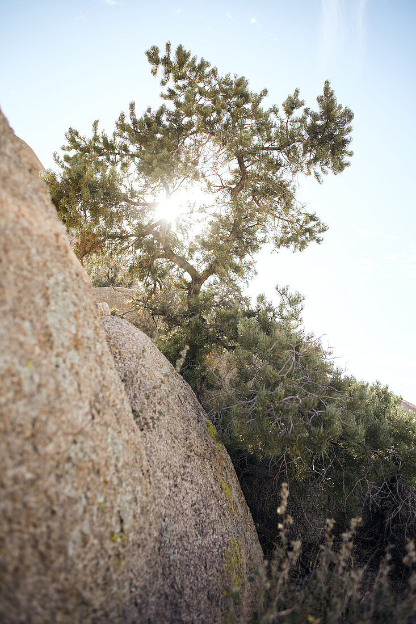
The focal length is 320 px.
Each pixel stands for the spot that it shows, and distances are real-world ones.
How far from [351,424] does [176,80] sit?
7.77 m

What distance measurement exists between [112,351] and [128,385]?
53cm

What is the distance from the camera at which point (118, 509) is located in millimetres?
2312

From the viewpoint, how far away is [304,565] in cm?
478

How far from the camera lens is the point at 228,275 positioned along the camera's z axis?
7703 mm

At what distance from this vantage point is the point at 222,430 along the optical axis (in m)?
4.98

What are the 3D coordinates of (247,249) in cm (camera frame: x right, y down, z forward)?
(105, -167, 859)

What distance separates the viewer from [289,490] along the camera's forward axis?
534 centimetres

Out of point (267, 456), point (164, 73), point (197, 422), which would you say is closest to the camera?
point (197, 422)

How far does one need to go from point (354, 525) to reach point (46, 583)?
240 cm

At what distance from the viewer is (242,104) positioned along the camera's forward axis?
23.5 feet

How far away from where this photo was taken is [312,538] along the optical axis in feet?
17.0

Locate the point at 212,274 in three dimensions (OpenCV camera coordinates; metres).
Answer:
(0.12, -0.96, 8.17)

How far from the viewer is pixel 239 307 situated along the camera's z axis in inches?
249

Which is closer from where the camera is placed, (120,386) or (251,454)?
(120,386)

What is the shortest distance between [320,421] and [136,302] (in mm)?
5060

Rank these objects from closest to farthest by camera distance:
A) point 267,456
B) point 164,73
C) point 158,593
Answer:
point 158,593, point 267,456, point 164,73

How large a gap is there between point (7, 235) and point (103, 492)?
1.84m

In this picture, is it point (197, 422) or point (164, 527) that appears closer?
point (164, 527)

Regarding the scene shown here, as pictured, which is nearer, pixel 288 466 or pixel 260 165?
pixel 288 466

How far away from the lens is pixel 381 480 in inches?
199

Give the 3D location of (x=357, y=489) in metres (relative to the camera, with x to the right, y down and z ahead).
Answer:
(2.29, 2.72, 4.89)

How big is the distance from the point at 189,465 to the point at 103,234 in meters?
5.62
